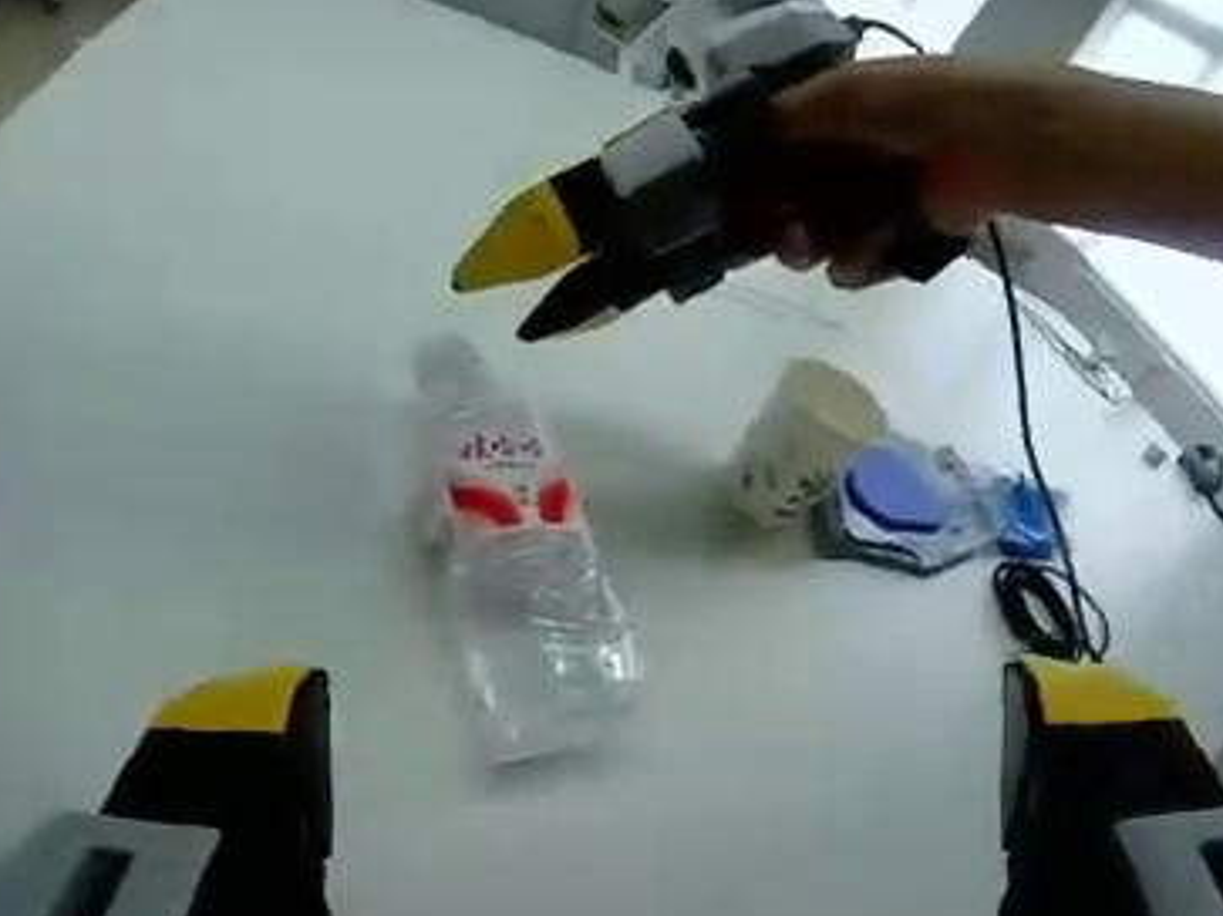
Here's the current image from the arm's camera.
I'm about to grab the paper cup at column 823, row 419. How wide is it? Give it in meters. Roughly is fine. 0.05 m, roughly.
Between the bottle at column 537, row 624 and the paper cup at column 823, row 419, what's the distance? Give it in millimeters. Around 188 mm, point to point.
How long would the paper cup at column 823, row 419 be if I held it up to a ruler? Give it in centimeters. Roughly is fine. I'd put the paper cup at column 823, row 419 at 9 cm.
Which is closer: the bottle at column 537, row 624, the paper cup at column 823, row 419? the bottle
